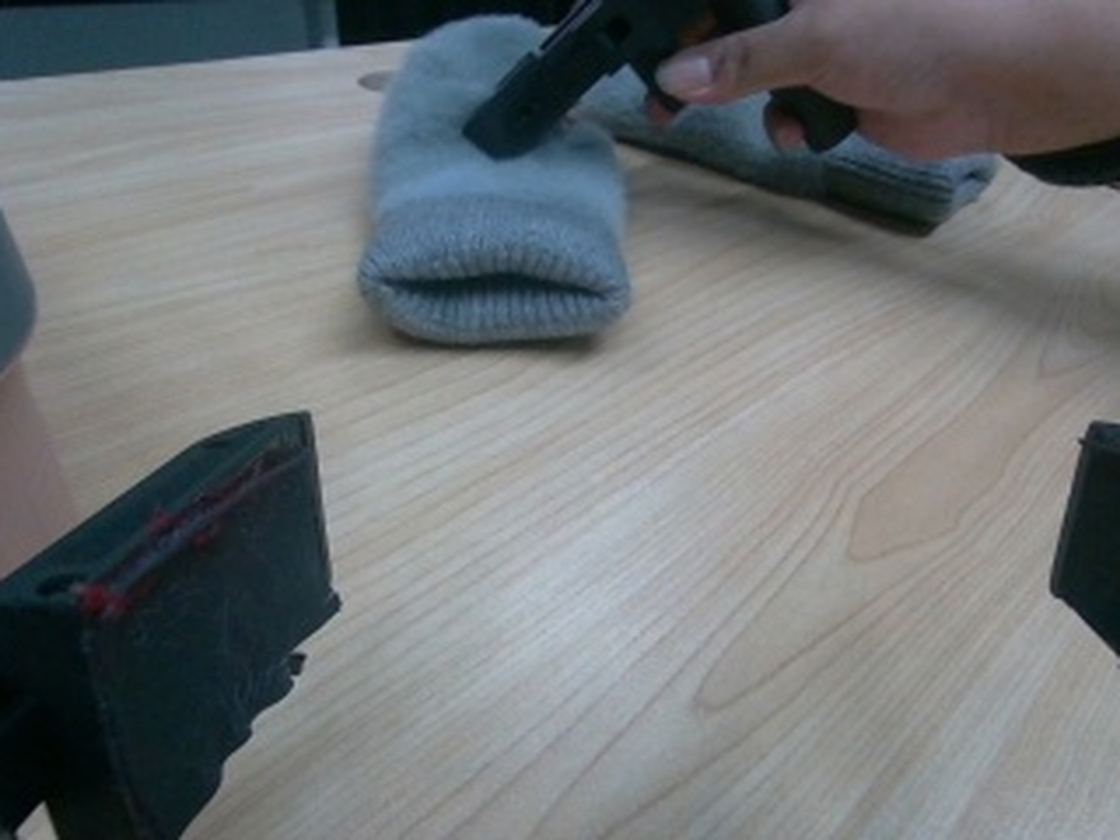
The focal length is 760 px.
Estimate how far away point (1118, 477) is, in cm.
8.0
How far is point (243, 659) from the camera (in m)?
0.07
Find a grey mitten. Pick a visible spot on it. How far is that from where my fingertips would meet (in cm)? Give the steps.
Where the fingertips would meet: pixel (684, 471), depth ≈ 11.4 cm
Grey mitten: pixel (491, 264), depth ≈ 22.5 cm
Ahead = object depth - fingertip depth = 22.5 - 11.4 = 11.1 cm
Right of the fingertips ≈ -4.8 cm
Down from the fingertips ≈ -5.4 cm
Straight-line distance = √(ahead² + right² + down²) = √(11.1² + (-4.8)² + (-5.4)²) = 13.2 cm
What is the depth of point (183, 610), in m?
0.07
